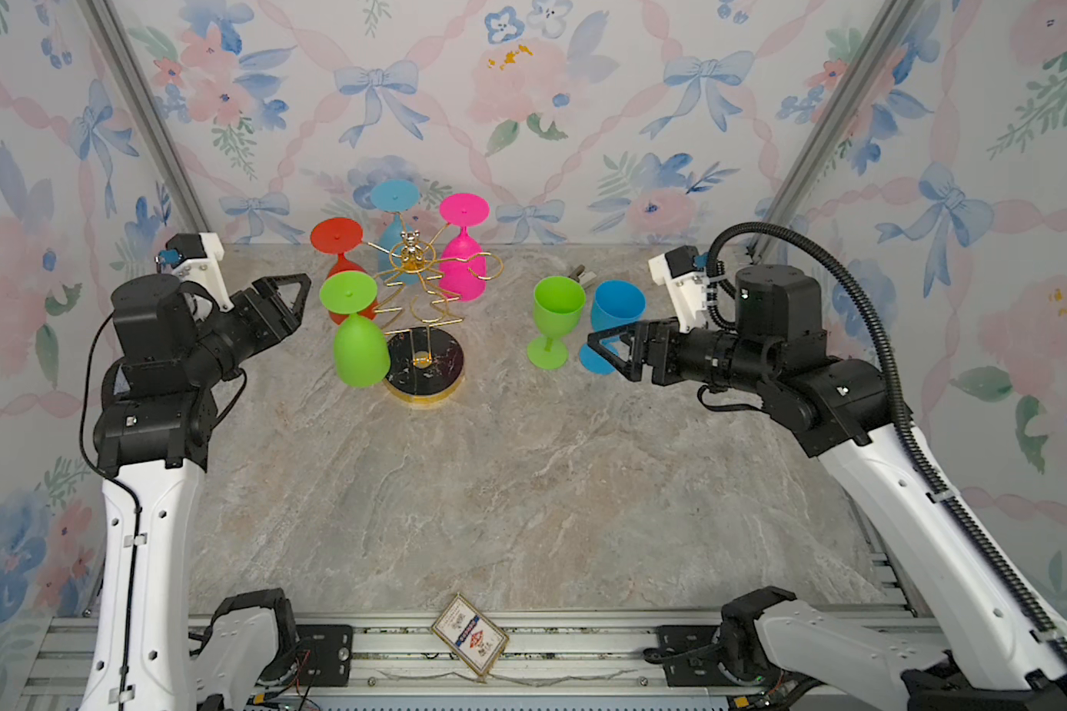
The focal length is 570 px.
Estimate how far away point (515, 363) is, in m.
1.058
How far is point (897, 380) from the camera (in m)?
0.445
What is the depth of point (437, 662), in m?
0.766
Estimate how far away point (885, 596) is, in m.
0.812
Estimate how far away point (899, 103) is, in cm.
89.0
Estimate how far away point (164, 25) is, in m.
0.907
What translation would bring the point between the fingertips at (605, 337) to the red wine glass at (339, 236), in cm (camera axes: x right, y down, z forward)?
-34.8, -13.9, 13.2
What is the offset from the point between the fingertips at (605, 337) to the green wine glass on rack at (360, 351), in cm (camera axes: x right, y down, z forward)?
-31.5, 2.6, 12.3
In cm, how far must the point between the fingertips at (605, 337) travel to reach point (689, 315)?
10.9
